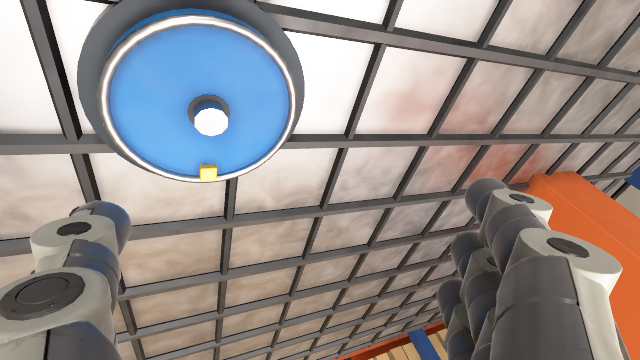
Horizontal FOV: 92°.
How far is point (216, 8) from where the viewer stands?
0.235 metres

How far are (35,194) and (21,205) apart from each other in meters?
0.019

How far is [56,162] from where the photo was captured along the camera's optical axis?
0.940ft

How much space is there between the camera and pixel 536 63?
0.419 metres

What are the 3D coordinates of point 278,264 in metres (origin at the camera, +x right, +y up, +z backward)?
(-0.072, -0.146, -0.532)

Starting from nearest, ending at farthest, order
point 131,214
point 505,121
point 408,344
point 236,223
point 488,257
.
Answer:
point 488,257
point 131,214
point 236,223
point 505,121
point 408,344

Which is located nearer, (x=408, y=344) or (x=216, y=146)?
(x=216, y=146)

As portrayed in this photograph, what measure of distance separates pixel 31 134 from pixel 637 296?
0.884m

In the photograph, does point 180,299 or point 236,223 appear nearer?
point 236,223

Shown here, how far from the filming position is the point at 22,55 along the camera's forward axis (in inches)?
8.88

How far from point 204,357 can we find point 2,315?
2.467 ft

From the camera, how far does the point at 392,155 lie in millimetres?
460

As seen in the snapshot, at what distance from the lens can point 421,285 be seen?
0.893 metres

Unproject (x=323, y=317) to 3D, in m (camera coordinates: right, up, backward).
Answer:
(0.009, -0.361, -0.807)

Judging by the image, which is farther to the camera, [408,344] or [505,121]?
[408,344]

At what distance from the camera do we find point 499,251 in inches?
3.98

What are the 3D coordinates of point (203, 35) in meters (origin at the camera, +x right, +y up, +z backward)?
(-0.087, 0.108, -0.230)

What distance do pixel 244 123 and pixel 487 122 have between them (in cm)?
39.5

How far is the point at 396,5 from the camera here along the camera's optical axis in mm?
294

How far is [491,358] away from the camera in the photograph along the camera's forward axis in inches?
2.40

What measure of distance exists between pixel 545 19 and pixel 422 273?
2.162 feet

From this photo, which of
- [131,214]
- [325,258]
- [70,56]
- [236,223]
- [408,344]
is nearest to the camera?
[70,56]

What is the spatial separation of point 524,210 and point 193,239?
407mm
